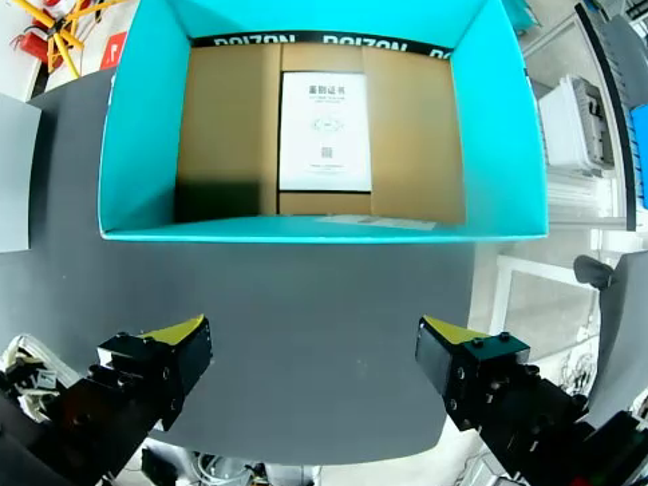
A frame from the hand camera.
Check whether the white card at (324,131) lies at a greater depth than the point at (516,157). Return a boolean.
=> true
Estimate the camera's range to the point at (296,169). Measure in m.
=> 0.341 meters
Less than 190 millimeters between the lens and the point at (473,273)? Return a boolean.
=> false
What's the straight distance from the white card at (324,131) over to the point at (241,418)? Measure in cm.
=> 43.7 centimeters
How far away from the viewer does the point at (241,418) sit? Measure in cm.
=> 36.8 centimeters
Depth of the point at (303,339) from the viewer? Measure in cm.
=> 36.0 centimeters
